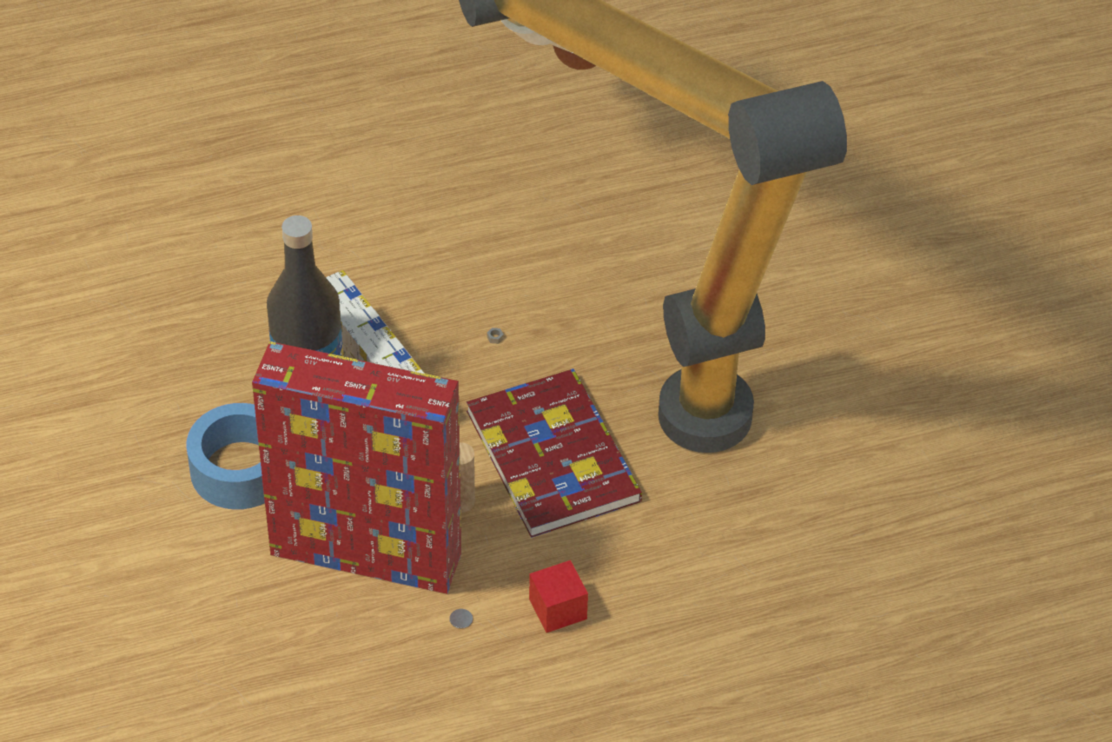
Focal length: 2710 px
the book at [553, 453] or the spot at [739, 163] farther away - the book at [553, 453]
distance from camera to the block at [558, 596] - 2.75 m
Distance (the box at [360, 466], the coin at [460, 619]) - 0.22 m
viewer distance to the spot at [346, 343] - 2.93 m
